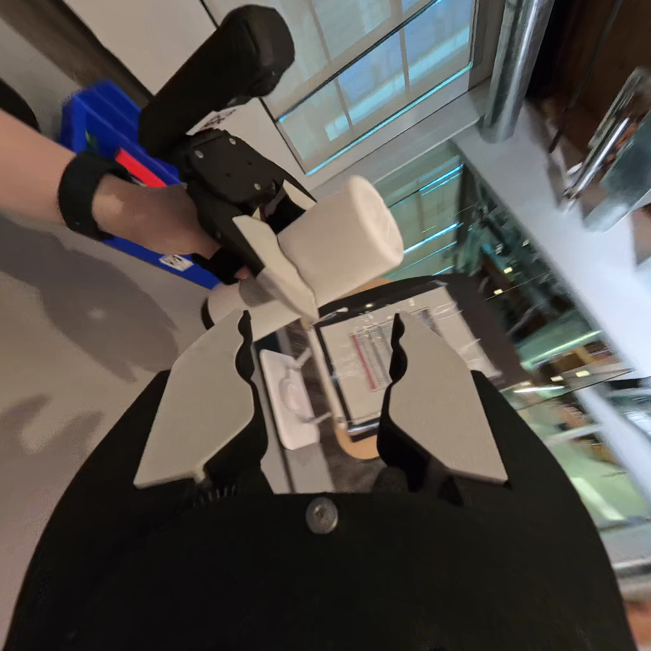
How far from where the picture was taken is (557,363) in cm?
452.9

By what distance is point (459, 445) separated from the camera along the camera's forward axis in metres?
0.067

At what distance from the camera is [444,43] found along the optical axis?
2633 mm

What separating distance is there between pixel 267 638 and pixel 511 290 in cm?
550.1

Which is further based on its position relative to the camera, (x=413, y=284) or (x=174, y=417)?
(x=413, y=284)

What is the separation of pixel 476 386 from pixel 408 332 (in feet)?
0.106

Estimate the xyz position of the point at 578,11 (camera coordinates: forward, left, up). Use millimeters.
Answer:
(2296, -2125, 2640)

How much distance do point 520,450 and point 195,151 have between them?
0.230 metres

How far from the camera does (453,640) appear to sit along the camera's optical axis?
0.037 metres

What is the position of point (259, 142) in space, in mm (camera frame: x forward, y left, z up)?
(2797, 679, 1873)

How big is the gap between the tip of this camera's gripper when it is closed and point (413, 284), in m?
0.502

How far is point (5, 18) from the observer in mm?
1300

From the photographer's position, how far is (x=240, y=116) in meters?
2.538

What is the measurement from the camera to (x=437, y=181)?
4.236m

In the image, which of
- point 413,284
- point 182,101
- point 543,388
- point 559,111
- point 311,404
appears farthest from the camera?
point 543,388

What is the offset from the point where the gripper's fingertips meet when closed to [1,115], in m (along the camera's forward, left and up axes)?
(0.040, 0.219, 0.136)

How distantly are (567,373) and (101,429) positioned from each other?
4385 mm

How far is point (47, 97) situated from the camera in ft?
1.321

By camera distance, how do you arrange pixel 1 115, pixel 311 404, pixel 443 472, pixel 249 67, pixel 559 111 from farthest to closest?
pixel 559 111, pixel 311 404, pixel 1 115, pixel 249 67, pixel 443 472

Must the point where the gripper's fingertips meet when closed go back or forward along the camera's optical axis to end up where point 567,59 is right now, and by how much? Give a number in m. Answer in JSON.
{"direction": "forward", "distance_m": 2.431}

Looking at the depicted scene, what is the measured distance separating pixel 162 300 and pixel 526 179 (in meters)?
3.485

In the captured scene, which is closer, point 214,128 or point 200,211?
point 200,211

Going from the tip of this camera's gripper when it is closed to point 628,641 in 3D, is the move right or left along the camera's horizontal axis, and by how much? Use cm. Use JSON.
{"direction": "right", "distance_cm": 4.6}

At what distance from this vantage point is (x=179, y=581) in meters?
0.043

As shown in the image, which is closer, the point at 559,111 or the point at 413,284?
the point at 413,284

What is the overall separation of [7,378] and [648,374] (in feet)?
10.639

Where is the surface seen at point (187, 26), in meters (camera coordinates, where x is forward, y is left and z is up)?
(1.937, 0.977, 2.117)
